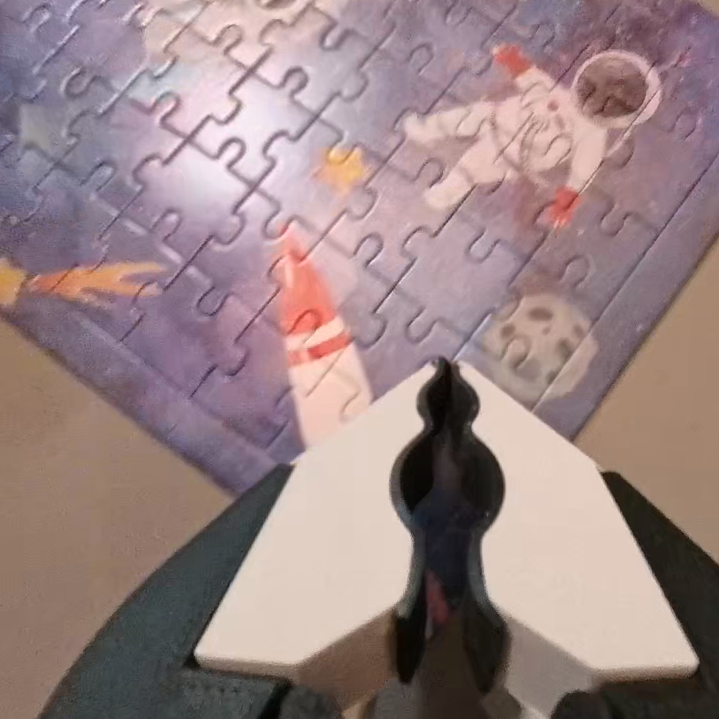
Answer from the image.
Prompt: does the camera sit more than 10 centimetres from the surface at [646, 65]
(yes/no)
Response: Yes.

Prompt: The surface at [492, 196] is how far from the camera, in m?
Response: 0.168 metres.

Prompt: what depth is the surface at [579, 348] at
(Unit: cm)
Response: 15.1 centimetres.

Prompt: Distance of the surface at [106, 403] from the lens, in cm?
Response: 17.1 centimetres.

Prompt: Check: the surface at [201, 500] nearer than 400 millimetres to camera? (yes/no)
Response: Yes.

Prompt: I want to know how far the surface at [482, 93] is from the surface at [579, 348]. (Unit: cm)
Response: 8.9 centimetres.

